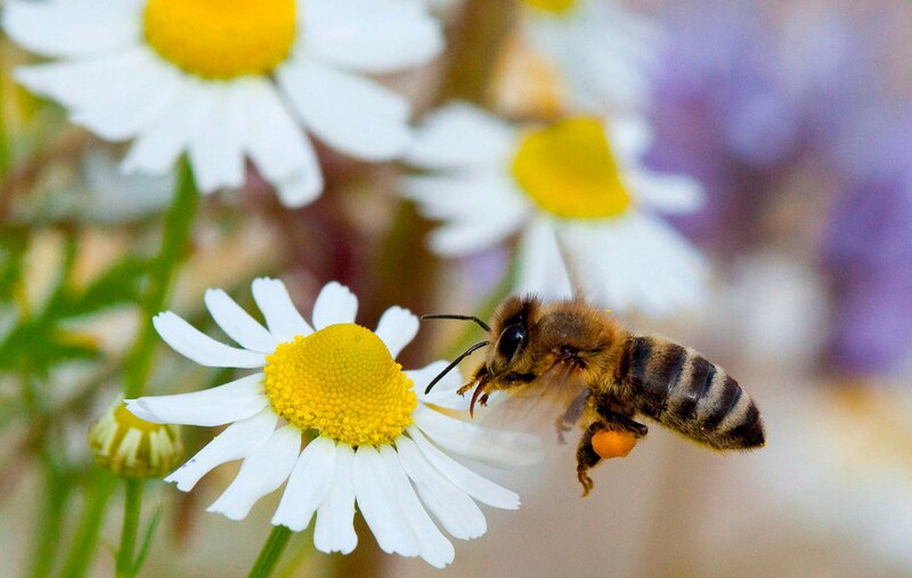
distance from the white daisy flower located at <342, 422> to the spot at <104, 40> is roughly 2.6 centimeters
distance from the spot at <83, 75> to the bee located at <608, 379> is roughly 2.9 centimeters
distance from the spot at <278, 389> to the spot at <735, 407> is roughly 2.5 centimeters
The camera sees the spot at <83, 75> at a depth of 9.0 centimeters.
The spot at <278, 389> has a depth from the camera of 7.6 centimeters.
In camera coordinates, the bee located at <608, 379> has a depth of 9.1 centimeters.
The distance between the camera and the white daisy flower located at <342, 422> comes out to 7.6 centimeters.
